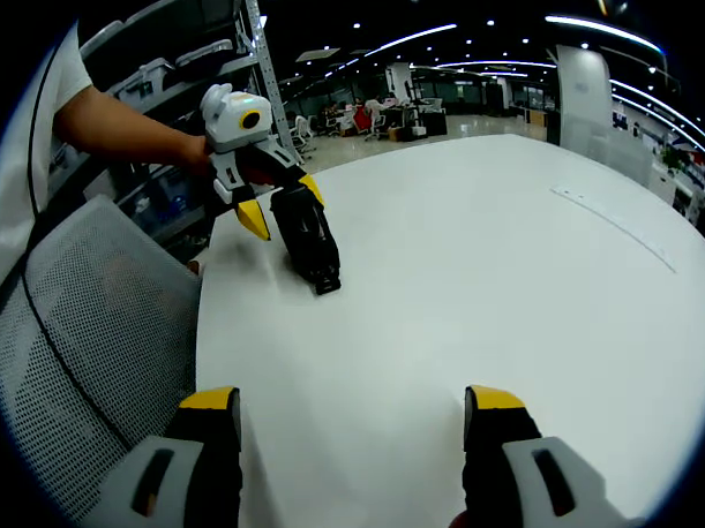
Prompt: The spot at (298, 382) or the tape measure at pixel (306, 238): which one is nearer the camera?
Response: The spot at (298, 382).

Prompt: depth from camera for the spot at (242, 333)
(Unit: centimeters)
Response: 20.3 centimeters.

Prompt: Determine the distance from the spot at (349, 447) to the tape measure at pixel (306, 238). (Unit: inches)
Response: 7.0 inches.

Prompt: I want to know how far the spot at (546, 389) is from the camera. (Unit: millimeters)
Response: 106 millimeters.

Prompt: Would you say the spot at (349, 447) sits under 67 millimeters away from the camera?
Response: No.

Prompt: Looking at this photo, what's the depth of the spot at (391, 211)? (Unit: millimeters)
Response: 329 millimeters.

